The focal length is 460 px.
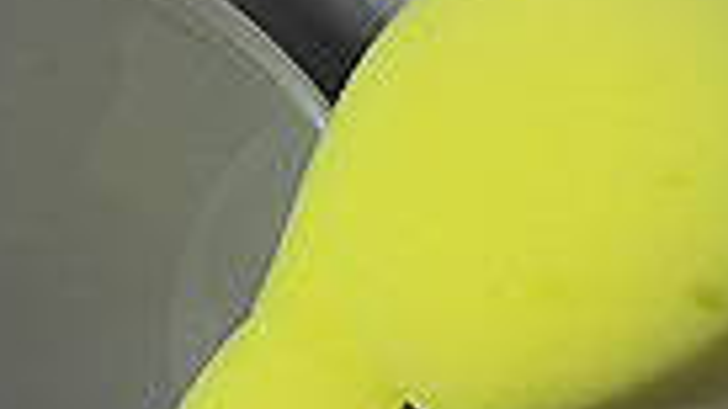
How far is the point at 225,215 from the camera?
0.366m

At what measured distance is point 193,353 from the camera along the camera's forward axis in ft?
1.273

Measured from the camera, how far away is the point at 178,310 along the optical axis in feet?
1.220

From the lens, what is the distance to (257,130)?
1.151 feet

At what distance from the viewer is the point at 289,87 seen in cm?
33.6

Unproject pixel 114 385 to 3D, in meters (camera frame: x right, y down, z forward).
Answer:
(-0.198, 0.143, 0.364)

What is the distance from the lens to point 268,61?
0.323 m

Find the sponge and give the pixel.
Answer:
(555, 225)

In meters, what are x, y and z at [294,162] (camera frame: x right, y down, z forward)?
(-0.055, -0.034, 0.371)

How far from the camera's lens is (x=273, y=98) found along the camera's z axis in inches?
13.61

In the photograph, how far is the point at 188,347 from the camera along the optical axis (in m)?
0.385
